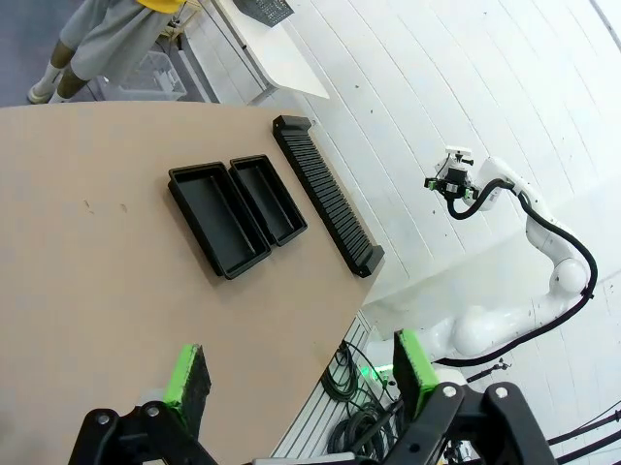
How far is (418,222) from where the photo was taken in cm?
202.5

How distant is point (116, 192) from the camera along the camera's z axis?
0.432 meters

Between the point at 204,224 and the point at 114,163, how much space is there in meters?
0.174

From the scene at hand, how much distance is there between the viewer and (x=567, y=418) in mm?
1835

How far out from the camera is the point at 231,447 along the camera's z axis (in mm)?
398

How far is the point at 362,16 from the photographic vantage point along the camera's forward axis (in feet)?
5.993

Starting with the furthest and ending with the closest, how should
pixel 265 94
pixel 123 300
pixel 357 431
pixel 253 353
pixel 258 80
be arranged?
pixel 258 80
pixel 265 94
pixel 357 431
pixel 253 353
pixel 123 300

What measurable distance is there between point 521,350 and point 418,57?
1935mm

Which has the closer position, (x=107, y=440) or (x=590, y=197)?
(x=107, y=440)

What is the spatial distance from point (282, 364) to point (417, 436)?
50.6 cm

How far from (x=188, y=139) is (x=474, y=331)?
0.855m

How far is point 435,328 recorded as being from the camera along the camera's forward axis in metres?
0.998

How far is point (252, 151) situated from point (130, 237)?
16.58 inches

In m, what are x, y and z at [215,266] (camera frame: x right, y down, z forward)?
(-0.143, 0.045, 0.522)

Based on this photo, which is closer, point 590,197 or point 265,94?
point 265,94

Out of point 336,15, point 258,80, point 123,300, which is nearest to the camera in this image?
point 123,300

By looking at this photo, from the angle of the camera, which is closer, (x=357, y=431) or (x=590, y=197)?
(x=357, y=431)

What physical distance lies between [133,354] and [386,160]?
6.171 feet

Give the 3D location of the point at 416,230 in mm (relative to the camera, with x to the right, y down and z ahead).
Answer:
(645, -44, 2039)

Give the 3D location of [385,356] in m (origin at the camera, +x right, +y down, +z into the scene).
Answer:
(0.233, 0.363, 1.013)

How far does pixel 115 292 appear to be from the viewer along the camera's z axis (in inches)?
14.72

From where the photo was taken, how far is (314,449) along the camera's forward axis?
2.336 feet

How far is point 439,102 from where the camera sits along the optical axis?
1805 millimetres
